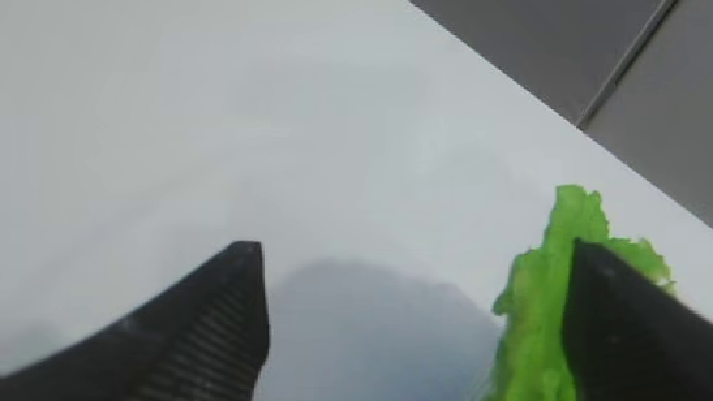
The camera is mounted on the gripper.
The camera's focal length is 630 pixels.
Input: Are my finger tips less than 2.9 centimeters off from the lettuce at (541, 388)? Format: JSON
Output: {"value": false}
